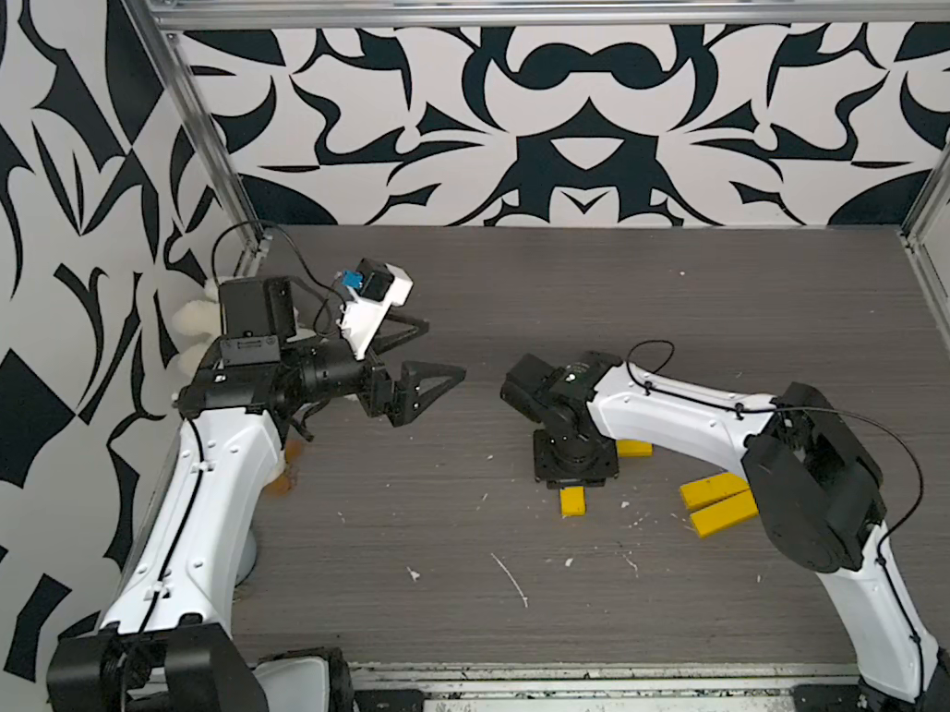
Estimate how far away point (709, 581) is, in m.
0.864
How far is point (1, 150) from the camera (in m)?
0.728
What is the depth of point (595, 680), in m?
0.806
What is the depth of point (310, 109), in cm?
108.4
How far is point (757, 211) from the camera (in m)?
1.246
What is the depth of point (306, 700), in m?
0.615
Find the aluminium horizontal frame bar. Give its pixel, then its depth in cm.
(307, 9), 94.9 cm
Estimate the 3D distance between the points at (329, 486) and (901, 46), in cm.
101.3
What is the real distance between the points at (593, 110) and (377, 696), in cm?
84.1
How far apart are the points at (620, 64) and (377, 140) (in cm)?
40.5
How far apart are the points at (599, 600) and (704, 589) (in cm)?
13.0
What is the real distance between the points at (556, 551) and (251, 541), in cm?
37.6
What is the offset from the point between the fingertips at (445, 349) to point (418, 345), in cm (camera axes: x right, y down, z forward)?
-3.2, -0.3, 1.6
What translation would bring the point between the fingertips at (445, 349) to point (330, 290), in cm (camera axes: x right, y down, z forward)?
-8.8, -6.2, -11.5
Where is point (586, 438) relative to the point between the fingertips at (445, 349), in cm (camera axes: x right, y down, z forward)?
15.1, 8.6, -5.3
